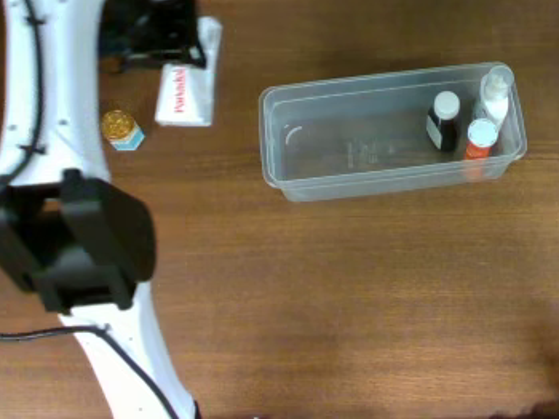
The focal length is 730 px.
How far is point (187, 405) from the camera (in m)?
0.69
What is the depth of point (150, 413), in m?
0.63
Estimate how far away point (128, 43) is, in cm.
70.1
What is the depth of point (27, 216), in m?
0.55
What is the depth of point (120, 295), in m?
0.55
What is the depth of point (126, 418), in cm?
63.2
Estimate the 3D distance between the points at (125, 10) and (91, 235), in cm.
24.5
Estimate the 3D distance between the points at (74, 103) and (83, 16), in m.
0.07
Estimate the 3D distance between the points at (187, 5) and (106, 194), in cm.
27.3
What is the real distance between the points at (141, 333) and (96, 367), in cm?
4.5
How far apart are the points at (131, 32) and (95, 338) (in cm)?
27.7
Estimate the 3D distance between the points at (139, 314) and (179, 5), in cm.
29.9
